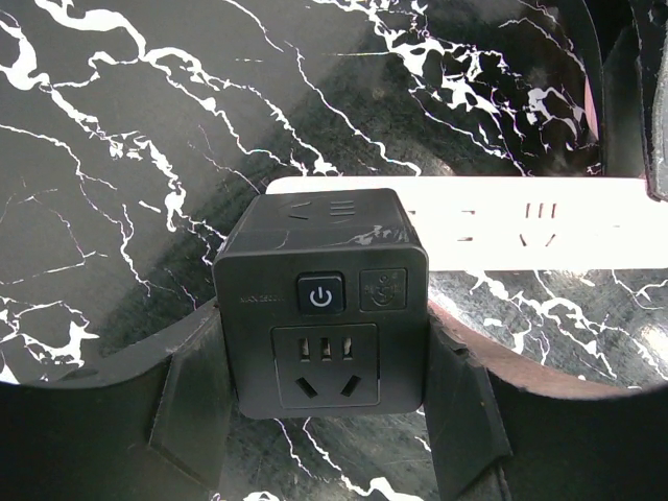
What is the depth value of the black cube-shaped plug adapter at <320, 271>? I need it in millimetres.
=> 113 mm
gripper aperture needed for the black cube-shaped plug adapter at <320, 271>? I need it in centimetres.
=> 6 cm
